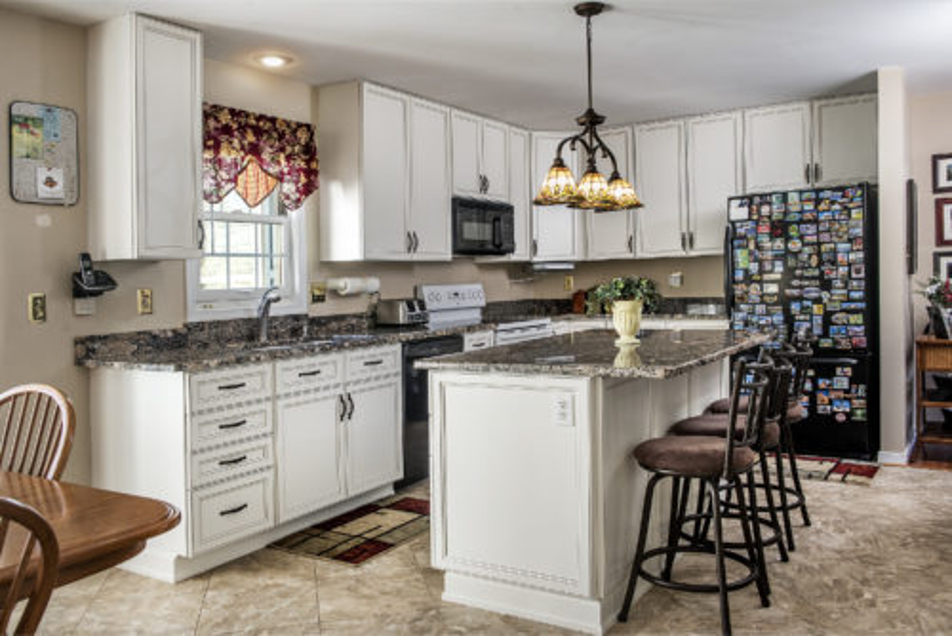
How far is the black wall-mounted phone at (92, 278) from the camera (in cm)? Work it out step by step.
Edges: (71, 284), (118, 284)
Physical size parallel to the image plane: about 19.9 cm
Size in the image = 118 - 71 = 47 px
Focal length: about 820 px
Depth = focal length * physical size / size in the image = 820 * 19.9 / 47 = 347.2 cm
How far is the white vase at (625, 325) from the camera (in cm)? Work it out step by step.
Edges: (627, 300), (627, 346)
Physical size parallel to the image plane: about 20.2 cm
Size in the image = 346 - 300 = 46 px
Depth = focal length * physical size / size in the image = 820 * 20.2 / 46 = 360.1 cm
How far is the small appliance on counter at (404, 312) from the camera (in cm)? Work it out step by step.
Edges: (374, 313), (427, 311)
Physical size parallel to the image plane: about 32.6 cm
Size in the image = sqrt((427 - 374)^2 + (313 - 311)^2) = 53 px
Depth = focal length * physical size / size in the image = 820 * 32.6 / 53 = 504.4 cm
